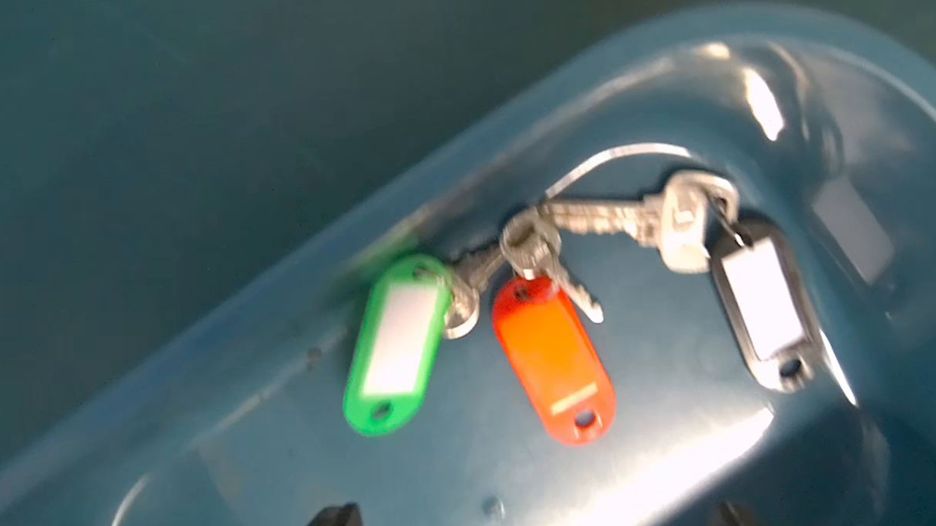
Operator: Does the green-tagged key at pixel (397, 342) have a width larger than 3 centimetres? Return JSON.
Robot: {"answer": false}
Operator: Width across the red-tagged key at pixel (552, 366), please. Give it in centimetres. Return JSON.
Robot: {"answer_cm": 2.2}
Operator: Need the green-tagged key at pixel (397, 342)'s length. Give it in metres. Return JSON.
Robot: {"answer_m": 0.048}
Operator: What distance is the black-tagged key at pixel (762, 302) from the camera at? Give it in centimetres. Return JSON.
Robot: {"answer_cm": 13.8}
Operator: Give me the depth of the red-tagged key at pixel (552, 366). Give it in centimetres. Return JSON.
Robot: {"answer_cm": 13.9}
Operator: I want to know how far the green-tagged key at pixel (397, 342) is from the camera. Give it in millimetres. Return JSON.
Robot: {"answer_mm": 131}
